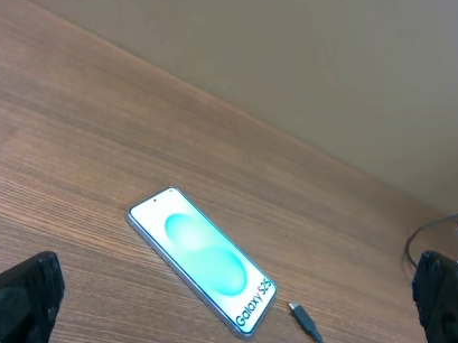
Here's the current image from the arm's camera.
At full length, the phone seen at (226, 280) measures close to 14.3 cm.
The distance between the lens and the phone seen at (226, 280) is 31.3 cm.
